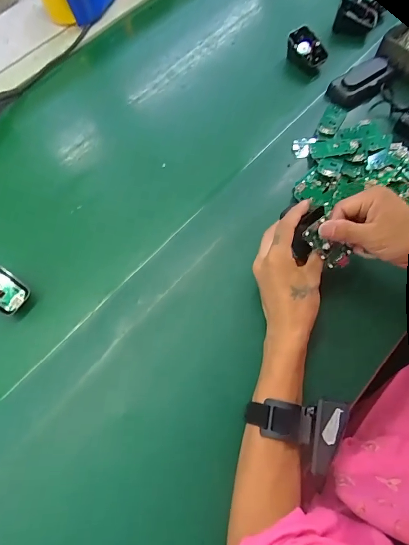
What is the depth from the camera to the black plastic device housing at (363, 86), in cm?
56.2
